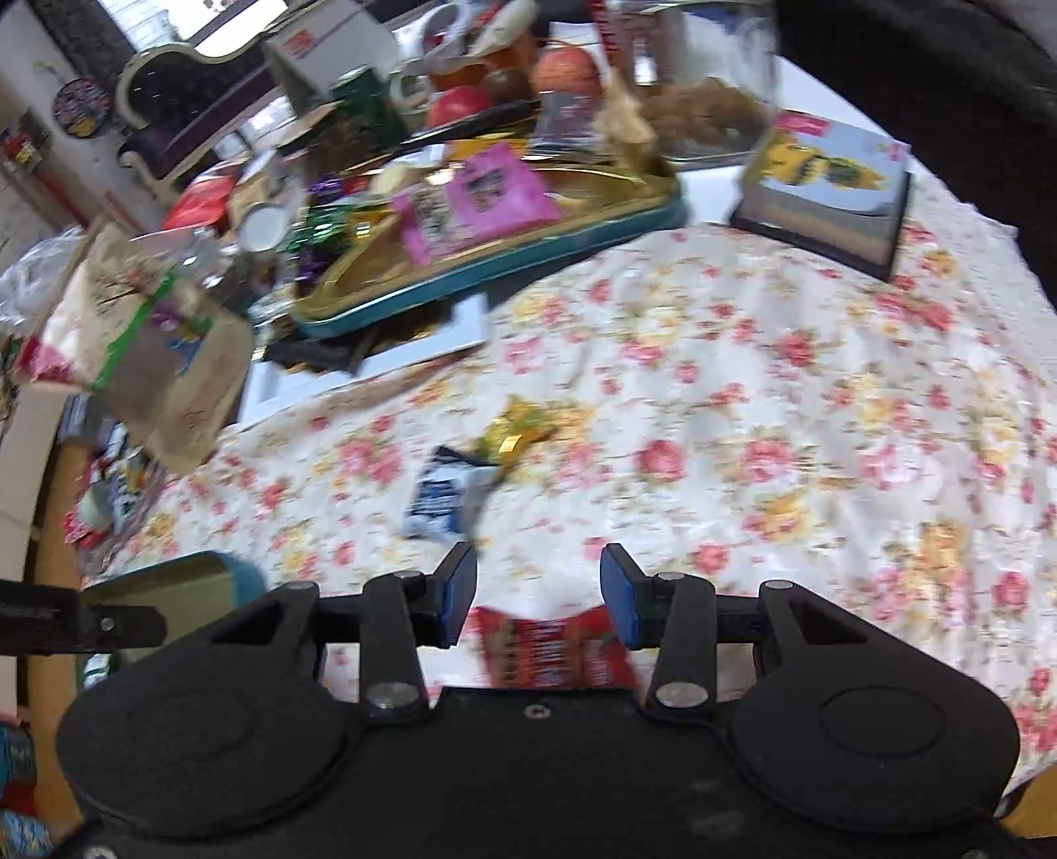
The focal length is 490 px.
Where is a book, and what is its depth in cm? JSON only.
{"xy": [832, 197], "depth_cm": 25.5}
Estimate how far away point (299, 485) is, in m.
0.330
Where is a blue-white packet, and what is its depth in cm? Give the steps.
Position in the image: (442, 496)
Opposite edges: (433, 541), (466, 457)
Size in pixels = √((466 − 433)² + (541 − 457)²) = 90 px
Actual size ≈ 5.0 cm
Depth = focal length × actual size ÷ size in pixels = 490 × 5.0 ÷ 90 = 27.2 cm
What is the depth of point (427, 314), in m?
0.355
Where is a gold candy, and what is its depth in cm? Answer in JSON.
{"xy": [519, 430], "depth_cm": 28.1}
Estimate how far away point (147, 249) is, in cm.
34.6
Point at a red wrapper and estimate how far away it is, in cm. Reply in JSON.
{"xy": [555, 645], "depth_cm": 20.0}
